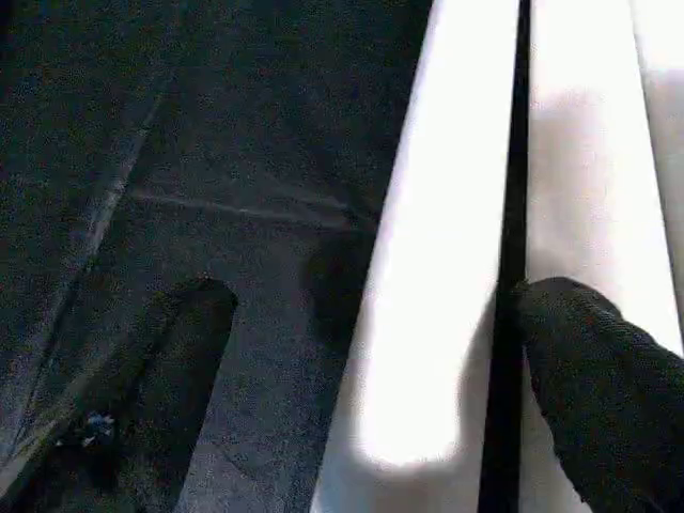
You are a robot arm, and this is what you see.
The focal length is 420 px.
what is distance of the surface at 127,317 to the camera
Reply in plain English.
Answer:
From where the picture was taken, the surface at 127,317 is about 16.9 cm away.
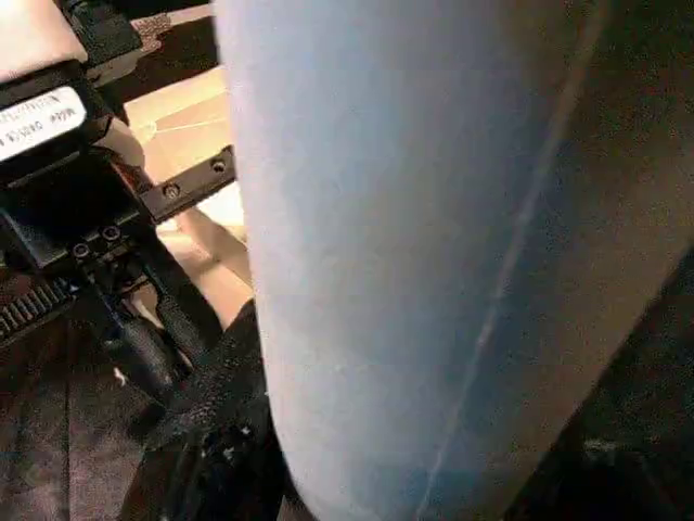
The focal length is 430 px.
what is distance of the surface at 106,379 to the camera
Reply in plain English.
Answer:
From where the picture was taken, the surface at 106,379 is about 24.3 cm away.
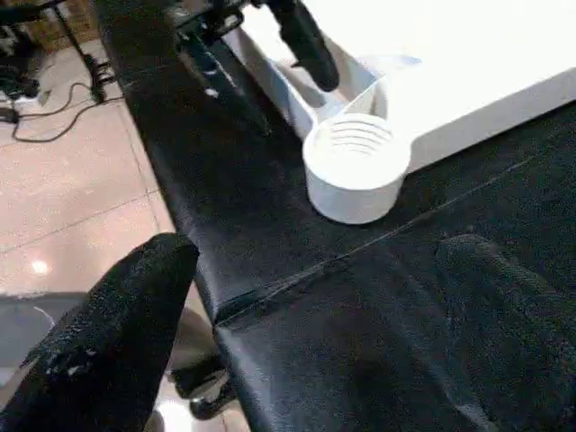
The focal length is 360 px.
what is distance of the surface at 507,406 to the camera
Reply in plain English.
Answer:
From where the picture was taken, the surface at 507,406 is about 6.6 cm away.
